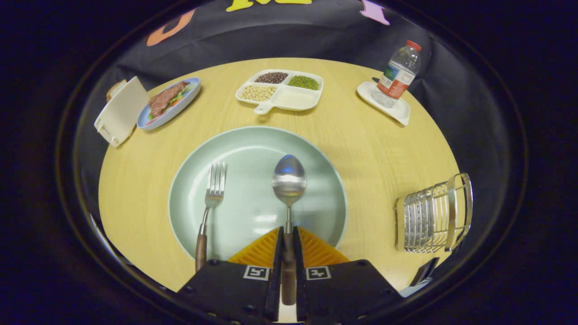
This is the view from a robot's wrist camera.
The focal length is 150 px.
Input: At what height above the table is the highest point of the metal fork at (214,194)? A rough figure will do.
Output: Its top is 4 centimeters up.
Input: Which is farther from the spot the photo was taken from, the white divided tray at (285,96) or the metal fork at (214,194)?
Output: My answer is the white divided tray.
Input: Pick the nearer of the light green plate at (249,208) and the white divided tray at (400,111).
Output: The light green plate.
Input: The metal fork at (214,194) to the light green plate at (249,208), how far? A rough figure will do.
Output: 5 centimeters
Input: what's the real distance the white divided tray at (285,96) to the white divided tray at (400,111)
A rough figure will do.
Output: Around 28 centimeters.
